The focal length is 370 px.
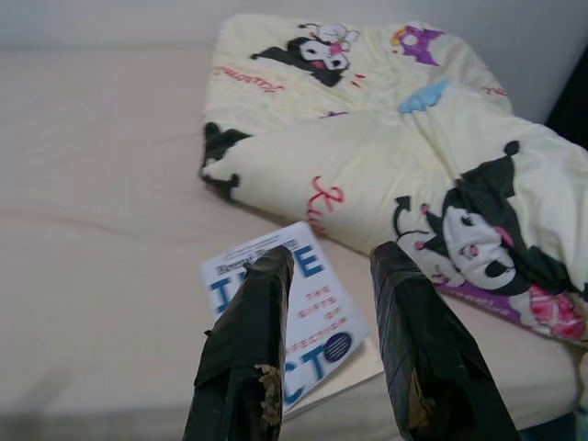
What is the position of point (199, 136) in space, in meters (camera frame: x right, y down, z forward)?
(-0.166, -0.138, 0.663)

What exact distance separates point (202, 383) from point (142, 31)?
103.3 cm

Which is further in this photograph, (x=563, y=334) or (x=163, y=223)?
(x=163, y=223)

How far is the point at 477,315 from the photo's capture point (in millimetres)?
424

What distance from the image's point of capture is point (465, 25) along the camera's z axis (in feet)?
3.099

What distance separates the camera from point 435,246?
1.327ft

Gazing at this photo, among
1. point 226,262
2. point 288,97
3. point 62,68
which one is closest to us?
point 226,262

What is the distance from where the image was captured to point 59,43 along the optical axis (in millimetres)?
920

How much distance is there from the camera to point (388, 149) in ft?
1.583

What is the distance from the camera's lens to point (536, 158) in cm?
41.5

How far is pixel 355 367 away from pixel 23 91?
0.882m

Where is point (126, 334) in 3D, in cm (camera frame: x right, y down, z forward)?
(-18.3, 13.1, 40.9)

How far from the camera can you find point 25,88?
0.814m

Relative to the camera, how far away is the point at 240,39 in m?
0.822

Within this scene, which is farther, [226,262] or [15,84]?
[15,84]

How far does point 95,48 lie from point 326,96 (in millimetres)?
626

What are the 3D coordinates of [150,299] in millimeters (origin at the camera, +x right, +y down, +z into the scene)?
(-168, 99, 438)

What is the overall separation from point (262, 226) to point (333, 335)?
194 mm

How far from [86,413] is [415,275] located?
1.355 feet

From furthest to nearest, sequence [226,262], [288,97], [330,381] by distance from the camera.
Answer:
[288,97]
[226,262]
[330,381]

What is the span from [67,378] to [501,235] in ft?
1.528

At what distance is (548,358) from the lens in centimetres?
39.6

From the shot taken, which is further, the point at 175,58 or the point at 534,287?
the point at 175,58
